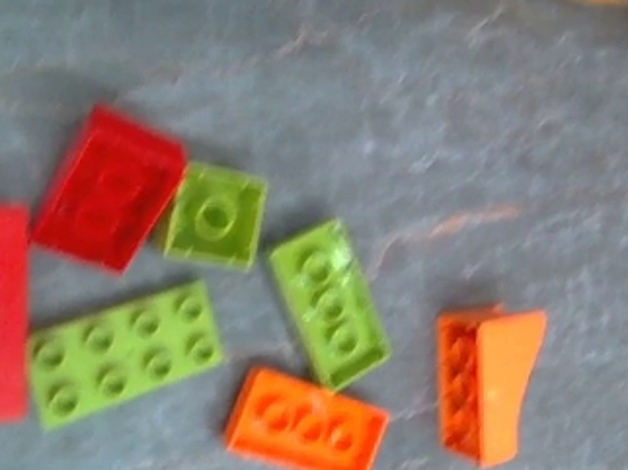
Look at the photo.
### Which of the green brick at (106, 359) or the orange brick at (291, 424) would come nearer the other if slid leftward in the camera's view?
the orange brick

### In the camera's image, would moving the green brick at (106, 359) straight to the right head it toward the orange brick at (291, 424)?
yes

